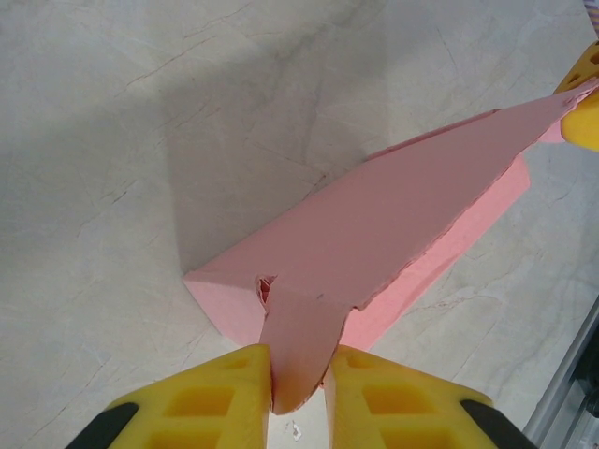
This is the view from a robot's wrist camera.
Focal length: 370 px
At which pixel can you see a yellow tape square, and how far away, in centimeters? I don't see the yellow tape square anywhere in the frame.
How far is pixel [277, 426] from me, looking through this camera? 21.2 centimeters
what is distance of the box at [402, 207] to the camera 12.0 centimeters
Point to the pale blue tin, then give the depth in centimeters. There isn't a pale blue tin in this view.
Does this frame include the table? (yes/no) yes
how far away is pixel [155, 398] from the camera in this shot 6.5 centimeters
